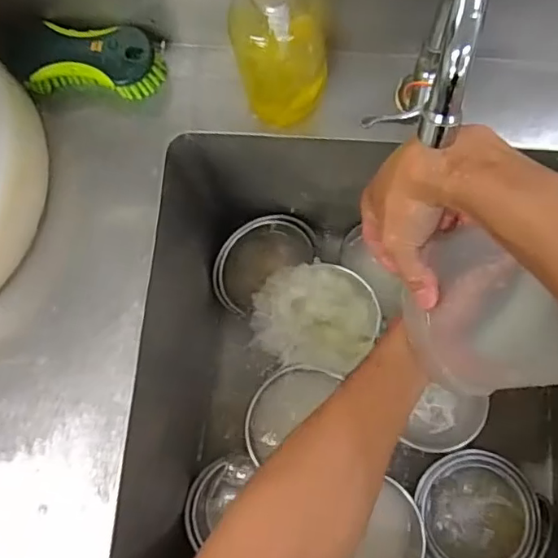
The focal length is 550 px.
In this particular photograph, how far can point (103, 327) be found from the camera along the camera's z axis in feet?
1.806

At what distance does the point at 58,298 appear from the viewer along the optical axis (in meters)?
0.563

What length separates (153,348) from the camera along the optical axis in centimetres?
58.3

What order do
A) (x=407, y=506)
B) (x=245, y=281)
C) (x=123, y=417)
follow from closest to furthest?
1. (x=123, y=417)
2. (x=407, y=506)
3. (x=245, y=281)

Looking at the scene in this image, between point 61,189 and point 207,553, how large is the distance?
40.7cm

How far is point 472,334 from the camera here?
1.260 feet

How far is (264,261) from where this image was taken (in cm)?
87.0

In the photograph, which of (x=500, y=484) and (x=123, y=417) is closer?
(x=123, y=417)

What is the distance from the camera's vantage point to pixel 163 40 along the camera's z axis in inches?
22.82

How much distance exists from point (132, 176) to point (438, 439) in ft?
1.844

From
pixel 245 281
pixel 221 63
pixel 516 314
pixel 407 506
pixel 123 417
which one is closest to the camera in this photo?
pixel 516 314

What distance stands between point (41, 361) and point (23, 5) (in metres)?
0.372

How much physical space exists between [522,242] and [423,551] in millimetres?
579

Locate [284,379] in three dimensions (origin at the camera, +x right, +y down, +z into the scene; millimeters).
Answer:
(10, 144, 796)

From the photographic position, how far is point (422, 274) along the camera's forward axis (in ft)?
1.268

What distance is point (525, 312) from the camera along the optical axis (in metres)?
0.355

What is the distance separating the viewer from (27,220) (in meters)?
0.568

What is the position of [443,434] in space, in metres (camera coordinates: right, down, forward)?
(0.244, 0.229, 0.794)

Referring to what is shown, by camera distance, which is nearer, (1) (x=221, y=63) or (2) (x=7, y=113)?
(2) (x=7, y=113)

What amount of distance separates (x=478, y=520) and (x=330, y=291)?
380mm

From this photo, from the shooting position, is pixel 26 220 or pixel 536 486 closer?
pixel 26 220

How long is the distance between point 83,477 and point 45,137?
1.130 feet

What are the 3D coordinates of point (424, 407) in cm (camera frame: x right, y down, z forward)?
(21.7, 19.1, 80.2)
